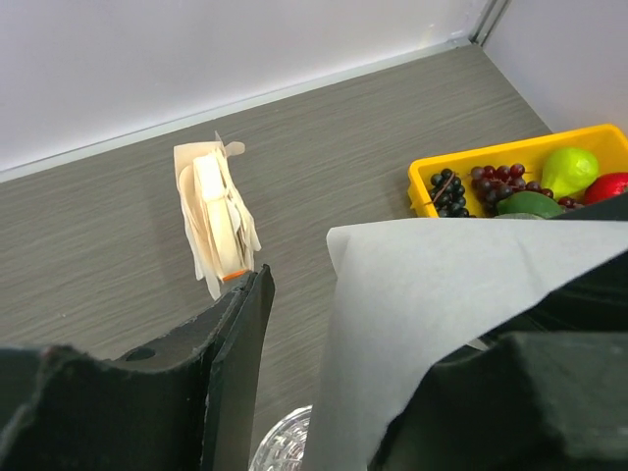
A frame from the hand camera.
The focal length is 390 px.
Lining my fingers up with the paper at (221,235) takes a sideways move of 0.106 meters to the left.
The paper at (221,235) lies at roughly 0.457 meters from the camera.
